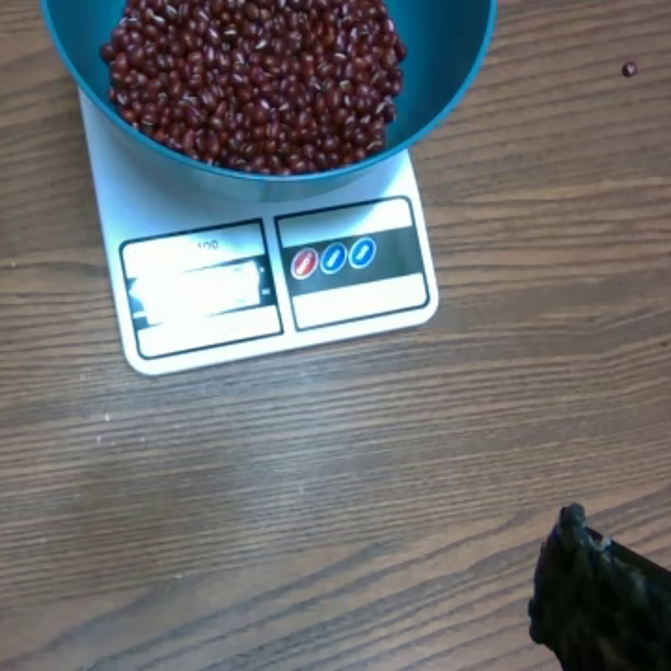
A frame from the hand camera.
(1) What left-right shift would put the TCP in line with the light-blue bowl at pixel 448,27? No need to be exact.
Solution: Right by 8 centimetres.
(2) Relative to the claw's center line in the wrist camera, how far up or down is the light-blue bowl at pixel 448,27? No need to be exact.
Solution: Up by 8 centimetres.
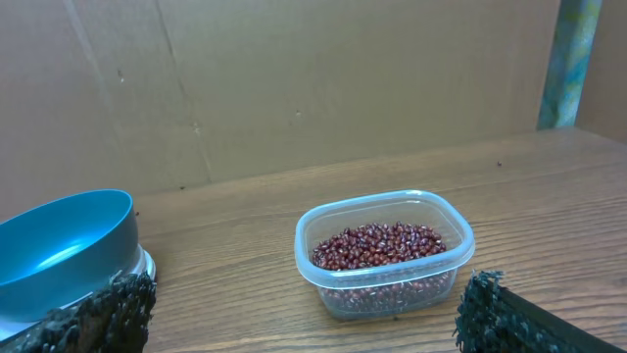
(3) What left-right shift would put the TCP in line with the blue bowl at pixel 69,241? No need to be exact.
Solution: Left by 31 centimetres.
